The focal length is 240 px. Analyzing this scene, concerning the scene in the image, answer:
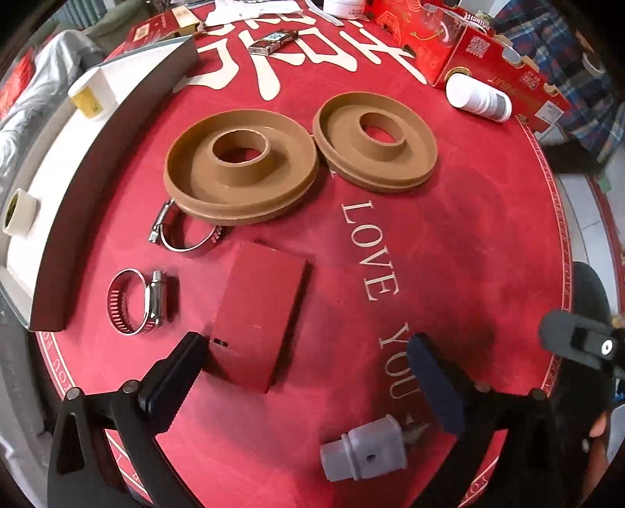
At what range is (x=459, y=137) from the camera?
6.07 inches

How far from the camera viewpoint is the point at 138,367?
10.4cm

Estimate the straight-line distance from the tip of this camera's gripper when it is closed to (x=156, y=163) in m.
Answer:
0.149

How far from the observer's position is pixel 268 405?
0.105m

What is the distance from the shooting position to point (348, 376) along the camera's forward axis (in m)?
0.111

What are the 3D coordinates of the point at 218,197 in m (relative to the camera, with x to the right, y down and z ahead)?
(-0.045, -0.035, 0.112)

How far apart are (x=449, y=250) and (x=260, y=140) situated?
0.423 ft

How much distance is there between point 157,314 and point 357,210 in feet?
0.396

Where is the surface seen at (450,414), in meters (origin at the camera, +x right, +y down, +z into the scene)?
(0.051, 0.052, 0.062)

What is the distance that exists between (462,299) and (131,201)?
22.1 centimetres

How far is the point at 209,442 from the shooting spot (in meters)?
0.098

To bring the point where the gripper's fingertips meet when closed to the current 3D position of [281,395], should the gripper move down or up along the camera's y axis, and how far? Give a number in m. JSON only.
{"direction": "down", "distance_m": 0.029}

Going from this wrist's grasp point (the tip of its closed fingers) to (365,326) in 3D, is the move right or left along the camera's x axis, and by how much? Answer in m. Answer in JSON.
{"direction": "right", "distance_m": 0.030}

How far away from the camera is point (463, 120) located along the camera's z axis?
0.162m

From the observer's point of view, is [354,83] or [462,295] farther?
[354,83]

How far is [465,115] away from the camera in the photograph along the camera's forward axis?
16.5 centimetres

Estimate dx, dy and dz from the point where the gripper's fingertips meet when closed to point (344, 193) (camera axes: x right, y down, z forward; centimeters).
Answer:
(2.2, -7.7, 0.2)

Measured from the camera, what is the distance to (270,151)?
114 millimetres

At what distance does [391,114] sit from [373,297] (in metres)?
0.134

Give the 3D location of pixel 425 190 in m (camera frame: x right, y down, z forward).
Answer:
(0.077, -0.050, 0.137)

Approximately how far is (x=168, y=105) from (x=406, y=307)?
237mm

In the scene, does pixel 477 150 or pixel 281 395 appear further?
pixel 477 150

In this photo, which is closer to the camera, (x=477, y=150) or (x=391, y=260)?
(x=391, y=260)

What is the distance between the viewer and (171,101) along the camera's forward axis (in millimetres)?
148

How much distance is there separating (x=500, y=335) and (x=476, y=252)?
0.061 metres
